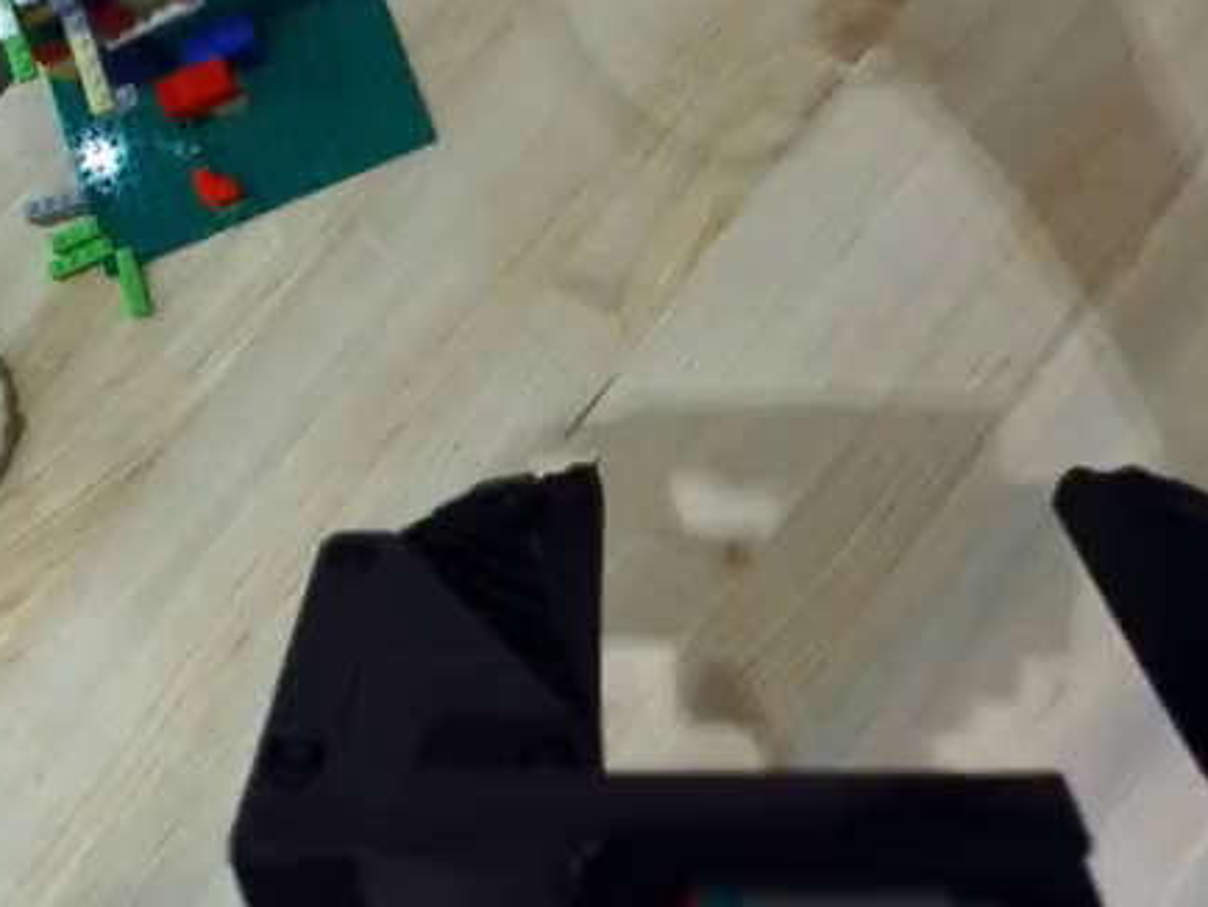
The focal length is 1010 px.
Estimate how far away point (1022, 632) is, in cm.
38.8
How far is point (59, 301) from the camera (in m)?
0.458
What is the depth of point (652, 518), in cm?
41.2
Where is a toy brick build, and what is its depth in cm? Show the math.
Position in the image: (193, 15)
Edge pixels: (57, 108), (389, 11)
Span in the image = sqrt((389 - 57)**2 + (108 - 11)**2) = 346 px
Physical span ~ 16.0 cm
Depth = focal length * physical span / span in the image = 1010 * 16.0 / 346 = 46.7 cm
